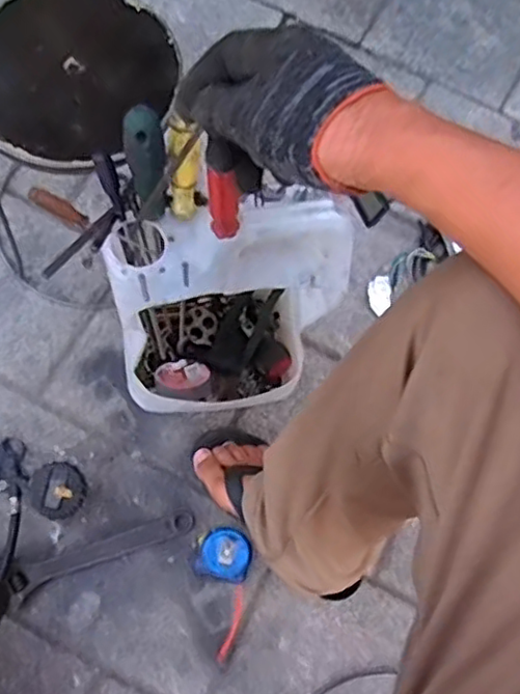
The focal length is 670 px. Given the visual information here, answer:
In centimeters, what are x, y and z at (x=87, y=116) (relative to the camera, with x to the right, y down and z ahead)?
(-18.1, -23.8, 70.5)

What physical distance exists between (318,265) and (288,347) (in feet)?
0.865

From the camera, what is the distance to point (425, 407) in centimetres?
45.4

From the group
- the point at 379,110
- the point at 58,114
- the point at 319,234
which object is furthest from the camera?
the point at 58,114

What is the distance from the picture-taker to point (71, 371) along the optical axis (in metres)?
0.896

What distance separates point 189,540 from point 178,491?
0.066 m

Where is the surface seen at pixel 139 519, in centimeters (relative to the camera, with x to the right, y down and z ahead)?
(-15.5, 22.3, 83.4)

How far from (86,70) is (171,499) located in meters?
0.512

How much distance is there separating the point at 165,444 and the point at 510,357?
557 millimetres

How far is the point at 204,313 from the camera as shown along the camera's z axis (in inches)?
35.74

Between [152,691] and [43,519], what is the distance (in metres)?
0.251

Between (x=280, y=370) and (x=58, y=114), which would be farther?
(x=280, y=370)

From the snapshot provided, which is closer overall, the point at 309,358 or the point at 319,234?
the point at 319,234

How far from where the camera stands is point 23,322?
90.8cm

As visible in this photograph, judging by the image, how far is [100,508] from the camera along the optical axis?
32.97 inches

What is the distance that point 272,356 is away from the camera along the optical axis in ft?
2.976

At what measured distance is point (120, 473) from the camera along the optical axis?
0.857 m

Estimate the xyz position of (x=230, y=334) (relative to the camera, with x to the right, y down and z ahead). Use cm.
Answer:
(-4.1, -1.5, 91.2)

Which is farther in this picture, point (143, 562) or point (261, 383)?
point (261, 383)

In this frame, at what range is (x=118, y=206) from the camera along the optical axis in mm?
610

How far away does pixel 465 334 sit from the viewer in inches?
16.43

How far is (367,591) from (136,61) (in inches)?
26.85

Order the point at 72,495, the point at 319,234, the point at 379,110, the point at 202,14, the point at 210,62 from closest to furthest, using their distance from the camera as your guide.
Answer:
the point at 379,110, the point at 210,62, the point at 319,234, the point at 72,495, the point at 202,14
